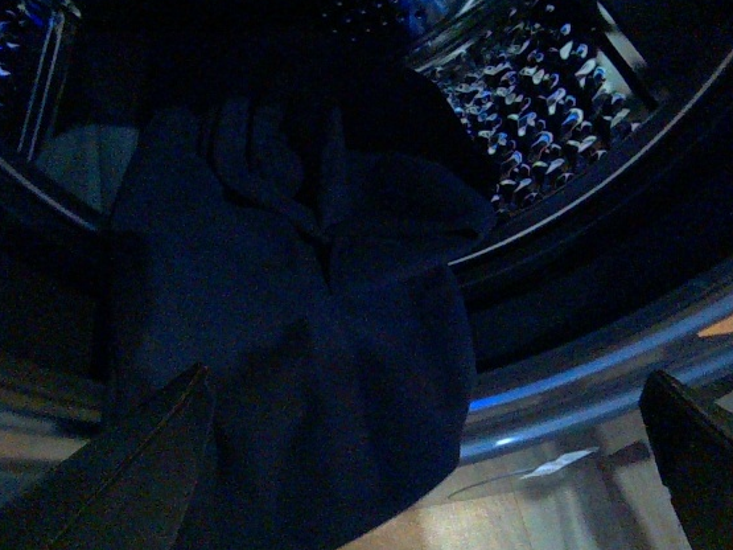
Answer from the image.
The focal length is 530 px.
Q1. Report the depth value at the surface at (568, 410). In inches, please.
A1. 12.6 inches

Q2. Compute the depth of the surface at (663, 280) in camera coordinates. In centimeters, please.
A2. 24.5 centimeters

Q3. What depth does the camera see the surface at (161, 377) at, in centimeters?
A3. 22.4 centimeters

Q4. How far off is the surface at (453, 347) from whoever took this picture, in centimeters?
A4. 27.8 centimeters

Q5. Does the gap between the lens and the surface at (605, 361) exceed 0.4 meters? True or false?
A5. False

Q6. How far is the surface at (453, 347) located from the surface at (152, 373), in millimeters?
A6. 147 millimeters

